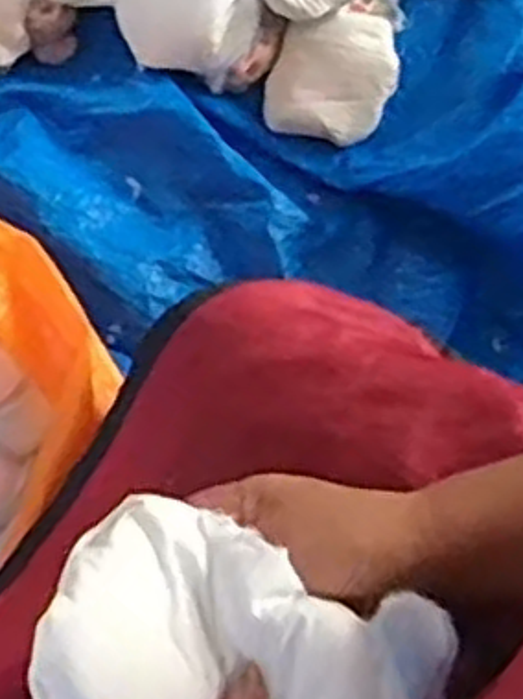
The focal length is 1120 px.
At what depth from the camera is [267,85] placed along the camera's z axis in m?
1.095

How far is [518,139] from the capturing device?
1.003m

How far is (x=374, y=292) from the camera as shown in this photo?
1.074 meters

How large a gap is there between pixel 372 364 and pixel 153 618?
23.7 cm

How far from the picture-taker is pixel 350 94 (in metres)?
1.077

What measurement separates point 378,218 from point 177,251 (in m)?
0.198

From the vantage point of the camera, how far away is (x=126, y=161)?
1087mm

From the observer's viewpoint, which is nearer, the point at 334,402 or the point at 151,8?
the point at 334,402

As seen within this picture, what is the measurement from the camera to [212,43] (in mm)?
1071

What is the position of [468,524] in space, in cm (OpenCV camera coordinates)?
(9.4, 7.9, 51.9)

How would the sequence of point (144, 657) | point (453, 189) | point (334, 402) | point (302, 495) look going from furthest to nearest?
point (453, 189) > point (334, 402) > point (302, 495) > point (144, 657)

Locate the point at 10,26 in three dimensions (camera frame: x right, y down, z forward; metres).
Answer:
(-0.258, -0.329, 1.121)

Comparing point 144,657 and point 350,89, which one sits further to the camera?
point 350,89

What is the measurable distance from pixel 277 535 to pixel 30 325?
331 mm

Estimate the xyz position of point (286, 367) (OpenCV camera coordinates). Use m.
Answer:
(0.015, 0.010, 0.673)

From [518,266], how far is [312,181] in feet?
0.719

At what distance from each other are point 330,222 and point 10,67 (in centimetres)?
37.6

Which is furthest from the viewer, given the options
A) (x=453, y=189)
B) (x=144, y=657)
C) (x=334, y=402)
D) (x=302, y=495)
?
(x=453, y=189)

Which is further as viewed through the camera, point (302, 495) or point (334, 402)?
point (334, 402)

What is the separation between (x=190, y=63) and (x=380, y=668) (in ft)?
2.426

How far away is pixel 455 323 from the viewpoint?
1060mm

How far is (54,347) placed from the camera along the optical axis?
795 millimetres

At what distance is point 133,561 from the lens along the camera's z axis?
0.501 m
